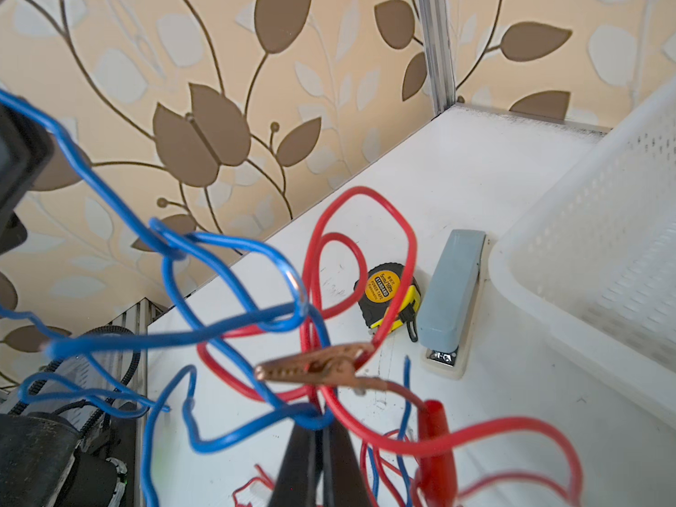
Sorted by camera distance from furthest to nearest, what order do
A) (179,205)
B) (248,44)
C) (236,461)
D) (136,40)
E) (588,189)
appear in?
(179,205)
(248,44)
(136,40)
(236,461)
(588,189)

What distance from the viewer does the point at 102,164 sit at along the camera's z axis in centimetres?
43.8

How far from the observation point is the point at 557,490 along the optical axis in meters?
0.227

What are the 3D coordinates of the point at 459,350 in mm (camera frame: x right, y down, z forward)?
(114, 85, 300)

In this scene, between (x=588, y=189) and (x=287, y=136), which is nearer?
(x=588, y=189)

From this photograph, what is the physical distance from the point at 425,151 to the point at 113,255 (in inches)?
22.65

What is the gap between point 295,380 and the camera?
7.4cm

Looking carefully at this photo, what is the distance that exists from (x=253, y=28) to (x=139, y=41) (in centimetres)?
16.4

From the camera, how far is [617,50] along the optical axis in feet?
1.317

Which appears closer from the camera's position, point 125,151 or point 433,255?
point 433,255

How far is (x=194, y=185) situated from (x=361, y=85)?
1.173 feet

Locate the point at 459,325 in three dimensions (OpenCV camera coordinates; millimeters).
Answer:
(103, 57, 271)

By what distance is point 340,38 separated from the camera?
527 mm

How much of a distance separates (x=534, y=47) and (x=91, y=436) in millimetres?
812

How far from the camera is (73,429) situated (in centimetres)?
27.9

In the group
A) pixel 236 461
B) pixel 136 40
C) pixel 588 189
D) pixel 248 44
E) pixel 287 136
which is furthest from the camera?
pixel 287 136

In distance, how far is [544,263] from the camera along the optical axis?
26.5cm

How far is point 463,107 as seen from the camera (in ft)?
1.973

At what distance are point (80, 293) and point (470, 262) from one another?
2.019ft

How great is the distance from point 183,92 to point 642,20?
1.937 ft

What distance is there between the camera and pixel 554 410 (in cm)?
25.8

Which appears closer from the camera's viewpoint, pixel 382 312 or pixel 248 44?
pixel 382 312

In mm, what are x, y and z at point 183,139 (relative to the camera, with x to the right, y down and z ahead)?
(-251, -175, 477)
